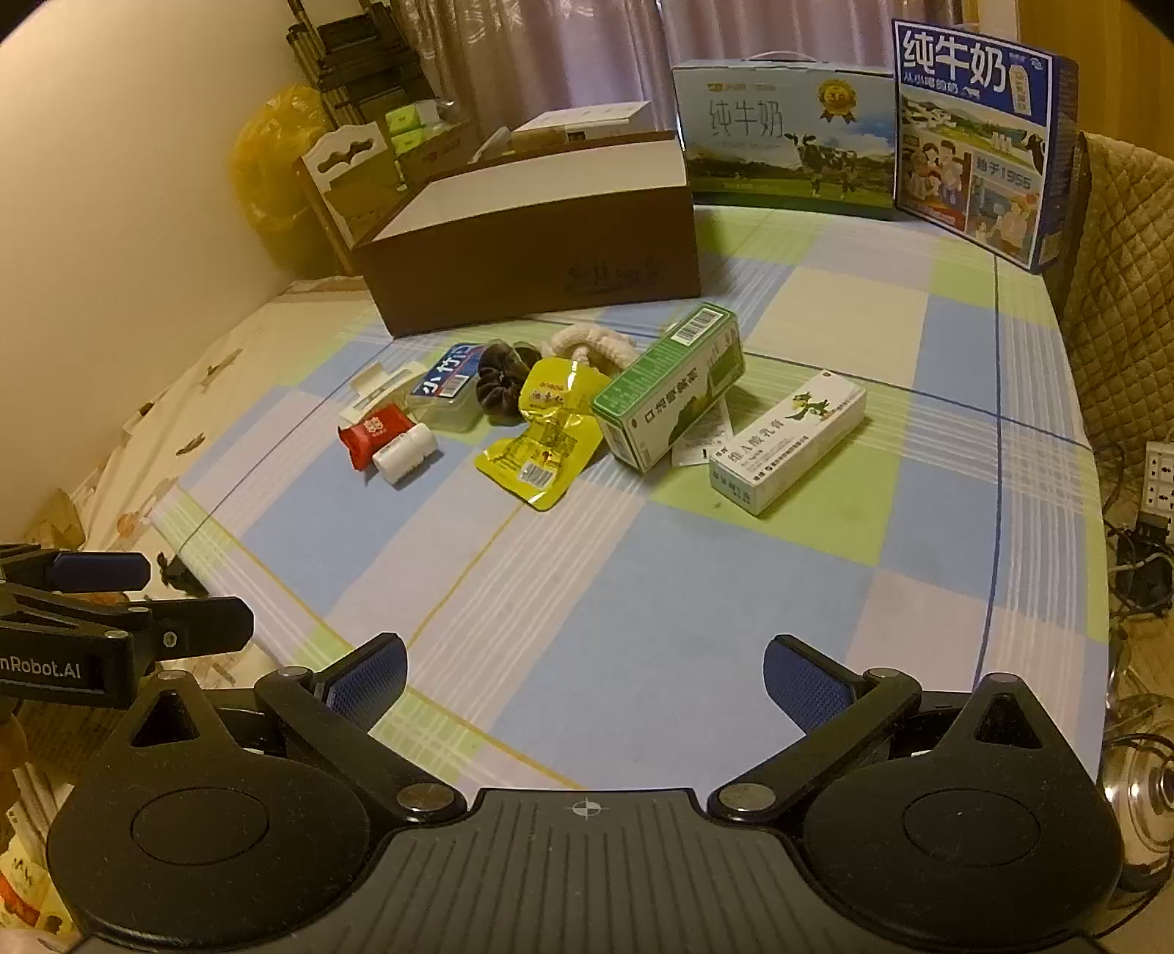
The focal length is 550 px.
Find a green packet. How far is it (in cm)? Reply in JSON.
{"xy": [536, 465], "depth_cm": 37.8}
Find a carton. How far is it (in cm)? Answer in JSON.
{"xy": [789, 133], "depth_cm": 52.3}
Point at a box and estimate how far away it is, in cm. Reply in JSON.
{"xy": [670, 385], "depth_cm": 33.3}
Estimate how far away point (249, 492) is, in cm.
44.0
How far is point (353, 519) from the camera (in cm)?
38.7
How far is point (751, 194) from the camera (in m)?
0.615
